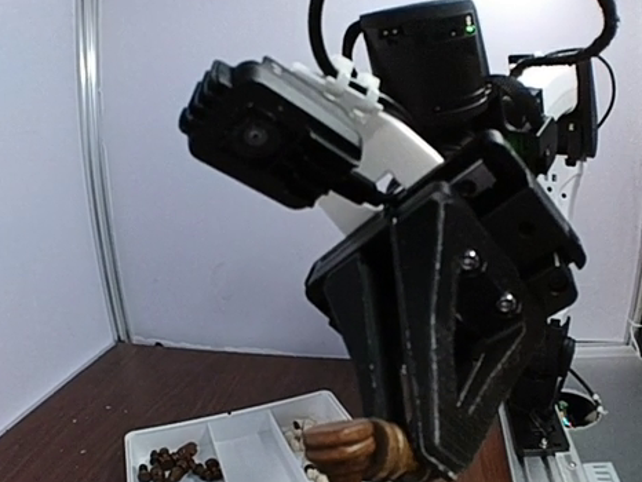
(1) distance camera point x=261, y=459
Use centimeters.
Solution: 51.1 cm
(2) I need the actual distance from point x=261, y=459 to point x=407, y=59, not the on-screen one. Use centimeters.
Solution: 47.6 cm
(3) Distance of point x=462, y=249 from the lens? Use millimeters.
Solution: 137 mm
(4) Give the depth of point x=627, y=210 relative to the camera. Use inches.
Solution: 26.0 in
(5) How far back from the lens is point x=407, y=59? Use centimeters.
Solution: 20.1 cm
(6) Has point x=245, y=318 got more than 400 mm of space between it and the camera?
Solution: yes
